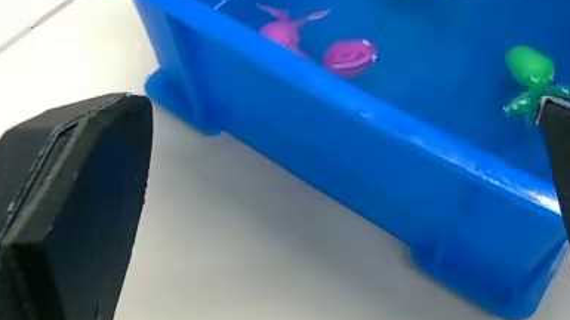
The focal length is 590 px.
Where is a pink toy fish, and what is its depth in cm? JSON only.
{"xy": [350, 57], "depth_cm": 25.4}
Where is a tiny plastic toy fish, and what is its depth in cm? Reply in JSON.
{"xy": [530, 67], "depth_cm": 23.8}
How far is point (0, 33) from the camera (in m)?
0.294
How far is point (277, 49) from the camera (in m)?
0.173
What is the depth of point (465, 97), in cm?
24.7
